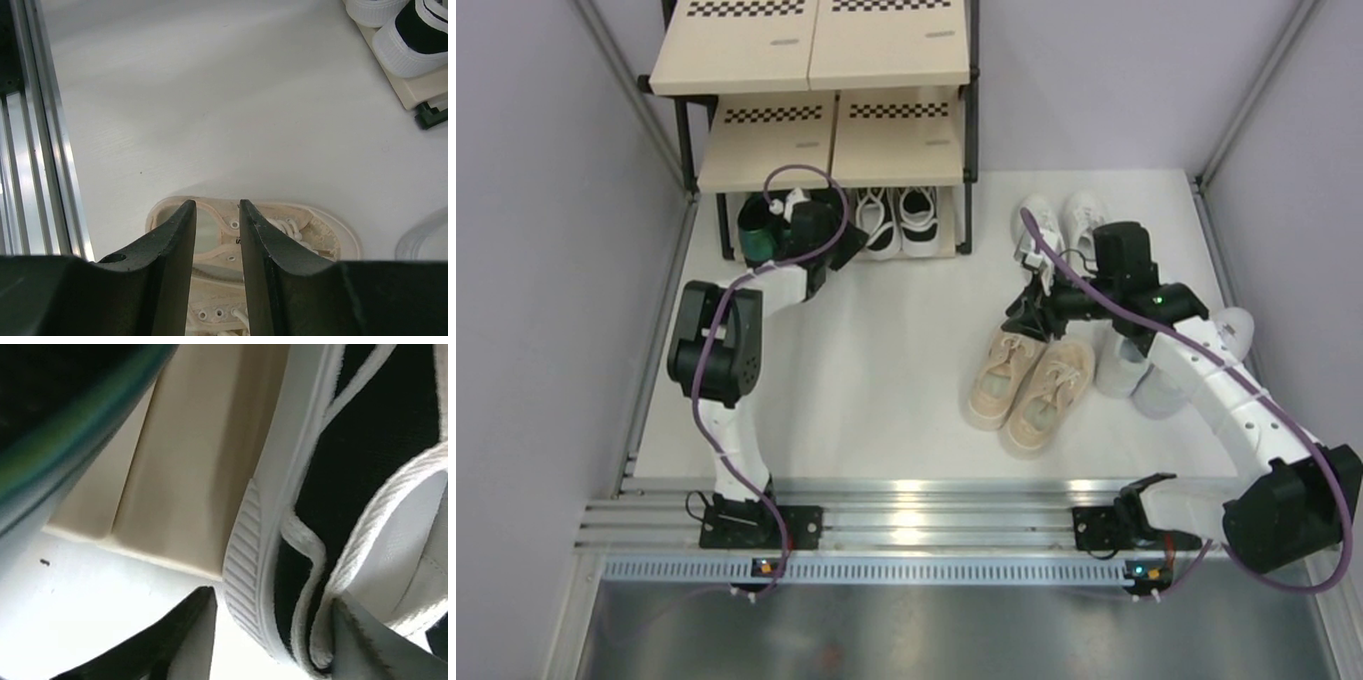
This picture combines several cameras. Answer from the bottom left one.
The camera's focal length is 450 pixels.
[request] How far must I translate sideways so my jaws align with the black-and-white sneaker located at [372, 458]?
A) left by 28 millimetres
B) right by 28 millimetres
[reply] B
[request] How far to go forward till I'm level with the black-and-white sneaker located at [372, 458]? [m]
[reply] 0.014 metres.
